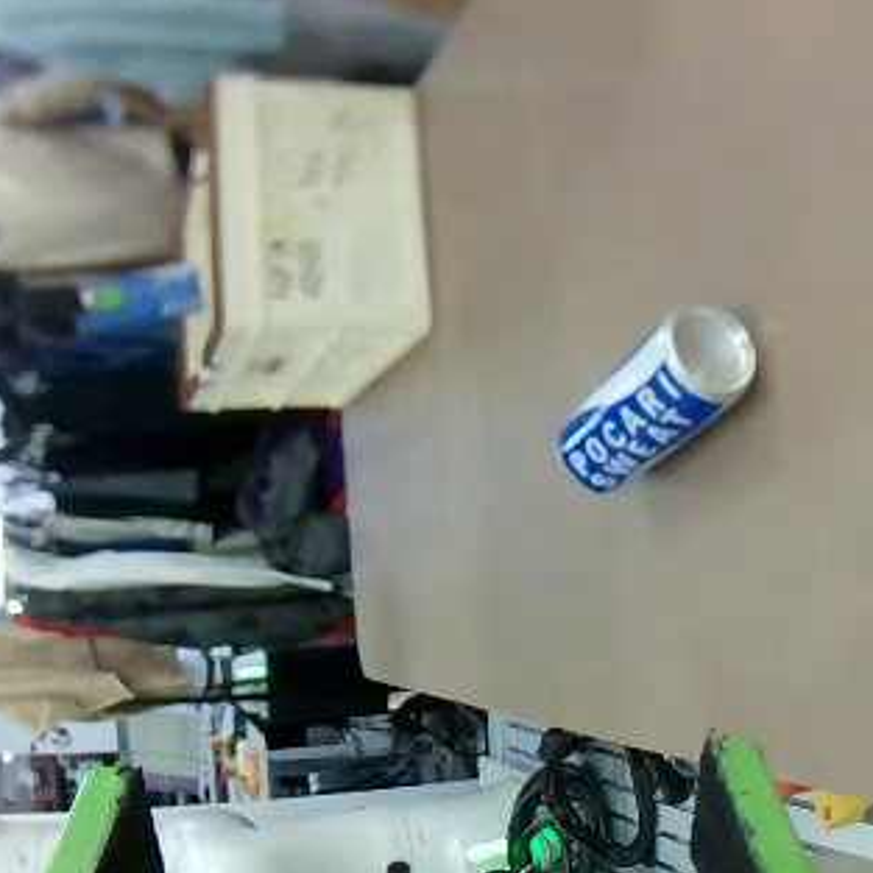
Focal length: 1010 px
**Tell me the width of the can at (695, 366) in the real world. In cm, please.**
Around 5.3 cm.

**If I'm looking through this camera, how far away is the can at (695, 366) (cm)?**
Around 49.7 cm.

